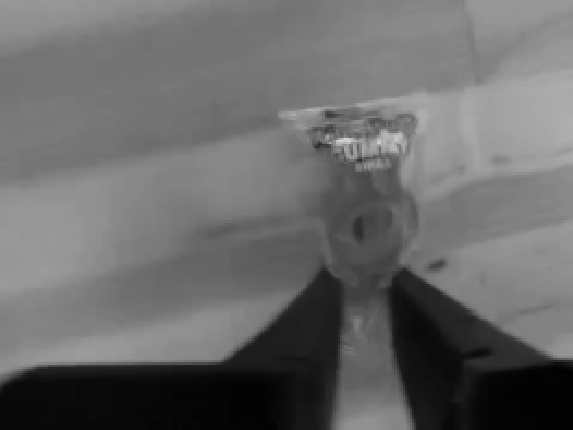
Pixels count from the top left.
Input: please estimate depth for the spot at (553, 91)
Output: 10.1cm
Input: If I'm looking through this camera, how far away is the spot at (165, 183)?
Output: 10.5cm
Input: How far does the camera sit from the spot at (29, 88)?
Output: 10.2cm
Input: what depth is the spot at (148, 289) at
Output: 11.0cm
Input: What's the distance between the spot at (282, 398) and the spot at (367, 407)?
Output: 9.4cm
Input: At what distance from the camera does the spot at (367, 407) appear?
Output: 11.6cm
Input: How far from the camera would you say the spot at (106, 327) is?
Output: 11.2cm
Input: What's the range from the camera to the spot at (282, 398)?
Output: 3.5cm
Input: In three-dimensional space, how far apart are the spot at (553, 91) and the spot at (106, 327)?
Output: 14.1cm
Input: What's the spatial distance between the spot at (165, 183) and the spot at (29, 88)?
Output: 3.8cm
